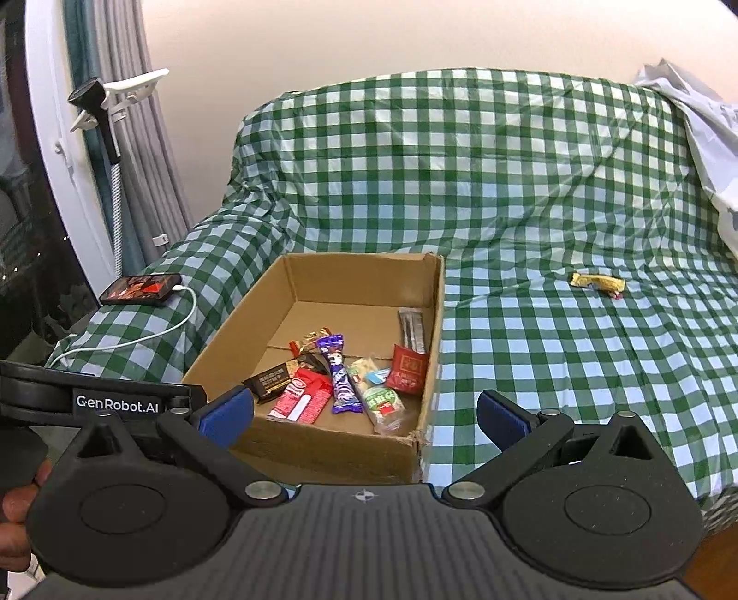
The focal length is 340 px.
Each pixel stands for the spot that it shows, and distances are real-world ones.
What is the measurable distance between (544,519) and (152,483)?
0.071m

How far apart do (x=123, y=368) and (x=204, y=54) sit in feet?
3.242

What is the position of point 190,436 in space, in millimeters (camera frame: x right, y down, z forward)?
(-43, 32, 73)

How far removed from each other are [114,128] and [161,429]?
985mm

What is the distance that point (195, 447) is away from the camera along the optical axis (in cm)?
6.9

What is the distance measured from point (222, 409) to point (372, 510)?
0.234 feet

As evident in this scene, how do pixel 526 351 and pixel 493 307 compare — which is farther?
pixel 493 307

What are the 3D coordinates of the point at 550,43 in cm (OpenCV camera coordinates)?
(49.7, -71.2, 61.9)

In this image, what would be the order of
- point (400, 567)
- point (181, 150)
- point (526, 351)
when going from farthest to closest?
point (181, 150) > point (526, 351) > point (400, 567)

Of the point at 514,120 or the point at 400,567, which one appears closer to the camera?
the point at 400,567

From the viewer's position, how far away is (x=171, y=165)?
3.303 ft

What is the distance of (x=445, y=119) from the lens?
0.689 m

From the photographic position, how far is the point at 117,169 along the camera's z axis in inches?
27.06

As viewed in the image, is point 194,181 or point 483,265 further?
point 194,181

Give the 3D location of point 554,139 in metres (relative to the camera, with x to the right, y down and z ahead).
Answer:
(0.439, -0.392, 0.646)

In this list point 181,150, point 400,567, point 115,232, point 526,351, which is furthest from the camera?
point 181,150

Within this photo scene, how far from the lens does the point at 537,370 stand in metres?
0.470

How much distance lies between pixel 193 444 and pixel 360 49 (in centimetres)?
99.0

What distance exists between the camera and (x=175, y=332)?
1.549 feet

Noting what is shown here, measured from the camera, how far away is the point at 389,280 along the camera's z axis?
583 millimetres

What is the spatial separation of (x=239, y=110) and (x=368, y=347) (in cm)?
86.2

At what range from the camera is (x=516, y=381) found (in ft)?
1.521

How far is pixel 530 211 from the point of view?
0.685 meters
